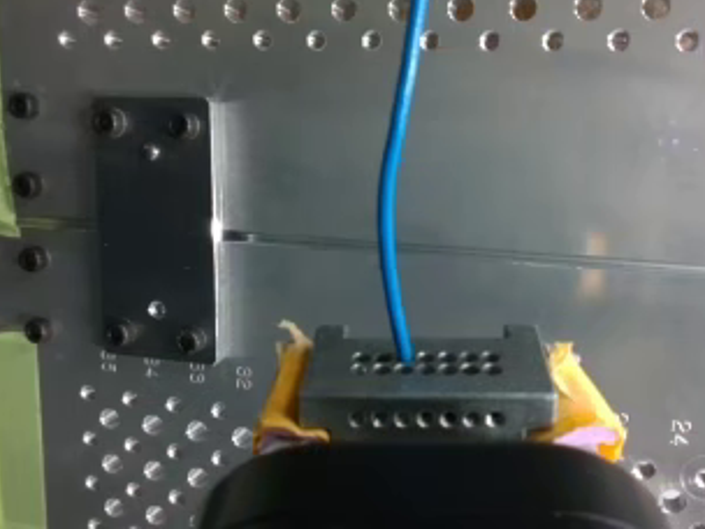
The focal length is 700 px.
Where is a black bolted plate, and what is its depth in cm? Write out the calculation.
Position in the image: (158, 226)
Edges: (151, 99), (157, 357)
Apparent span = √((157 - 151)² + (357 - 99)²) = 258 px
Physical span ≈ 9.8 cm
Depth = focal length × physical span / apparent span = 700 × 9.8 / 258 = 26.6 cm
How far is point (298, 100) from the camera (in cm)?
24.6
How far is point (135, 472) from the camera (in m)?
0.292
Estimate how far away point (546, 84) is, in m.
0.225
